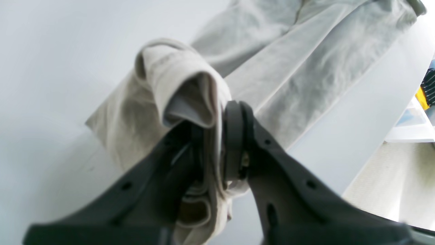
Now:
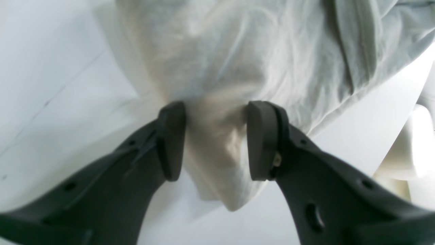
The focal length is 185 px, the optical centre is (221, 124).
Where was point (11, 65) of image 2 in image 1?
[98, 110]
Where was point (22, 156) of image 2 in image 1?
[105, 153]
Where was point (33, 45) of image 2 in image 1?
[105, 99]
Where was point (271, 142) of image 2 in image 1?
moved
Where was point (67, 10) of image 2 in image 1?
[118, 79]
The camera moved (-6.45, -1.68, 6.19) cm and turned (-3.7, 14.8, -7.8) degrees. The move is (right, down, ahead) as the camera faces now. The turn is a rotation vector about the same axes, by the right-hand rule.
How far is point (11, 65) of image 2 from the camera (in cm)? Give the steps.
Same point in image 1: (98, 110)
Lens distortion: too large to triangulate
Estimated depth: about 8.8 cm
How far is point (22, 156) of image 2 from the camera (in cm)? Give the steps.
Same point in image 1: (105, 153)
Lens distortion: too large to triangulate
Estimated depth: about 9.1 cm
